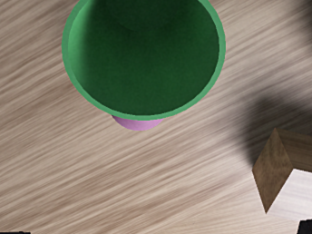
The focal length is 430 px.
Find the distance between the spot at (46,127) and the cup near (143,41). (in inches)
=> About 4 in apart.
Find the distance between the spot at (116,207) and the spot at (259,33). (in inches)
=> About 7 in apart.
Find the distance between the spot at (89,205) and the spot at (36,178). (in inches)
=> About 2 in apart.
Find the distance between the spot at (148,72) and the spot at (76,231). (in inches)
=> About 8 in apart.
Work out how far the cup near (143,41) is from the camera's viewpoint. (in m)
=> Estimated at 0.27 m.
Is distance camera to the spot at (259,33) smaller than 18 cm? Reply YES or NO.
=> NO
